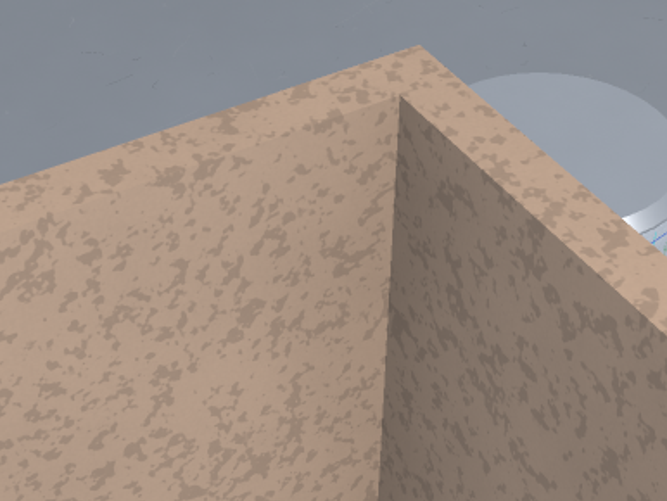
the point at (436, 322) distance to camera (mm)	347
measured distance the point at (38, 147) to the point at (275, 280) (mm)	280
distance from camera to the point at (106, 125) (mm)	615
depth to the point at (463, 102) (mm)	330
